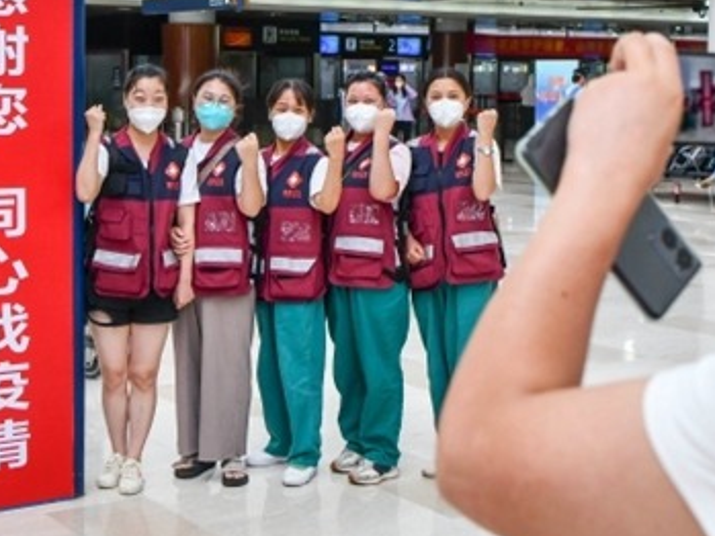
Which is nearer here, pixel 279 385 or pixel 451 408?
pixel 451 408

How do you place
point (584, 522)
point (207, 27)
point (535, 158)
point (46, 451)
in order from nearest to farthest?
point (584, 522) → point (535, 158) → point (46, 451) → point (207, 27)

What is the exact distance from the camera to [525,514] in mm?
777

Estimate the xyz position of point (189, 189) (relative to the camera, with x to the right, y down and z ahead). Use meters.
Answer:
(-0.60, -0.28, 4.63)

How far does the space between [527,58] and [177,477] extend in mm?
22598

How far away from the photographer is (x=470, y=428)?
791 millimetres

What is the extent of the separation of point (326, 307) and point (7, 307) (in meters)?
1.27

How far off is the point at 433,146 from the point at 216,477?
57.6 inches

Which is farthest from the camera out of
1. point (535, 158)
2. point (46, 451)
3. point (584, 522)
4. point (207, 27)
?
point (207, 27)

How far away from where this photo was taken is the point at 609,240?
2.71 feet

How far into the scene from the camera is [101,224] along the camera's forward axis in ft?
14.8

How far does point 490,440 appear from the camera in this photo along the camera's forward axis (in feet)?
2.56

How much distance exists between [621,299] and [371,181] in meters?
4.84

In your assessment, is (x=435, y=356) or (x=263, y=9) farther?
(x=263, y=9)

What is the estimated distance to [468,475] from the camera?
0.80 meters

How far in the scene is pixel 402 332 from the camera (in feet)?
16.1

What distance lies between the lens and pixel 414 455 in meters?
5.19

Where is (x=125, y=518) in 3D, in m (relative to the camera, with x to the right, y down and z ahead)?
(-0.76, 0.82, 4.31)

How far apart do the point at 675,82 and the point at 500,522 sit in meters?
0.32

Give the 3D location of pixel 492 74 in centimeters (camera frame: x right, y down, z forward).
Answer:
(264, -381, 2574)

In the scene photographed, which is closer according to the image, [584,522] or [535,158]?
[584,522]

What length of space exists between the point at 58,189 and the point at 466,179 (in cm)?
149

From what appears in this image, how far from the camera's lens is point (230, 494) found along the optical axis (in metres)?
4.63
